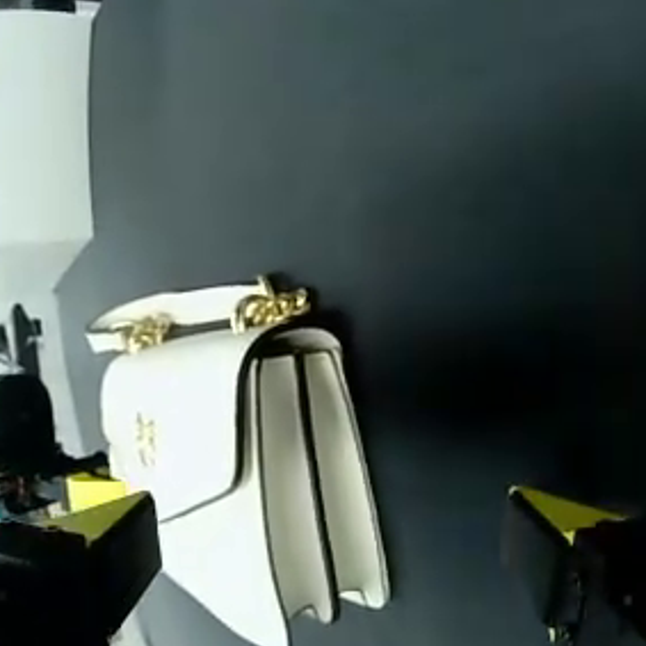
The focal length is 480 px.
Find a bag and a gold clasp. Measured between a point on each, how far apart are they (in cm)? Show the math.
Bag: at (224, 396), depth ≈ 16.9 cm
Gold clasp: at (261, 311), depth ≈ 19.3 cm
Difference across the image ≈ 3.2 cm
Depth difference = 19.3 - 16.9 = 2.4 cm
Total distance = √(difference across the image² + depth difference²) = √(3.2² + 2.4²) = 4.0 cm
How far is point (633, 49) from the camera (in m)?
0.10
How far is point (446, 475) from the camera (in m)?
0.16
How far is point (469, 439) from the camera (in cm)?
15.5
